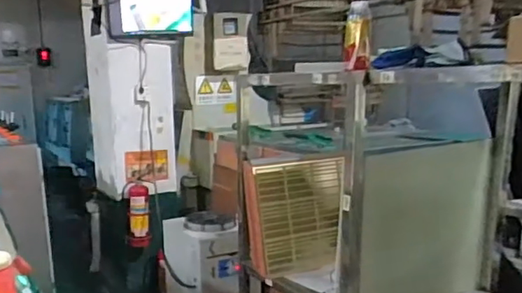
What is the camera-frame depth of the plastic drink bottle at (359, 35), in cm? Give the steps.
Edge pixels: (358, 0), (356, 70)
Real span across the view ≈ 19.5 cm
Apparent span = √((358 - 356)² + (70 - 0)²) = 70 px
Focal length ≈ 540 px
Depth = focal length × real span / apparent span = 540 × 19.5 / 70 = 150.4 cm
